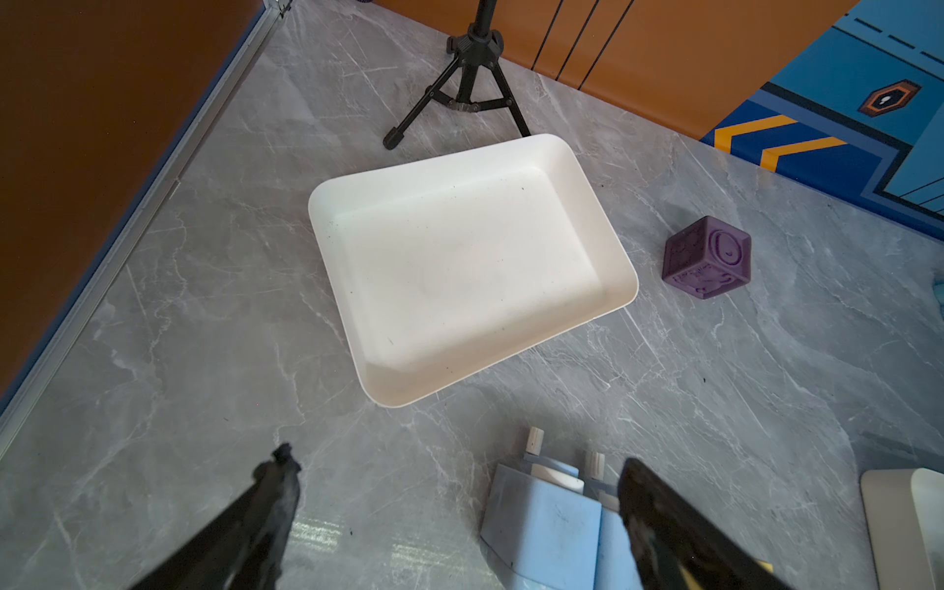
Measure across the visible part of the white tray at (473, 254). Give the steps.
Actual size ≈ 19.3 cm
Edge pixels: (422, 160), (510, 355)
Size in pixels = sqrt((510 - 422)^2 + (355 - 160)^2) = 214 px
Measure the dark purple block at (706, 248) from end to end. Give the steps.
Actual size ≈ 8.6 cm
Edge pixels: (705, 298), (707, 216)
Size in pixels = sqrt((707 - 705)^2 + (298 - 216)^2) = 82 px
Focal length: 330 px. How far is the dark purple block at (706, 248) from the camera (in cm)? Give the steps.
Depth = focal length * actual size / size in pixels = 330 * 8.6 / 82 = 34.6 cm
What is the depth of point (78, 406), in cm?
23.4
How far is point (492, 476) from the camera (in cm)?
27.8
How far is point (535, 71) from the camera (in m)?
0.440
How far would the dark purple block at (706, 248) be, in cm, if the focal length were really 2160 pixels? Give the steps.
Depth = focal length * actual size / size in pixels = 2160 * 8.6 / 82 = 226.5 cm
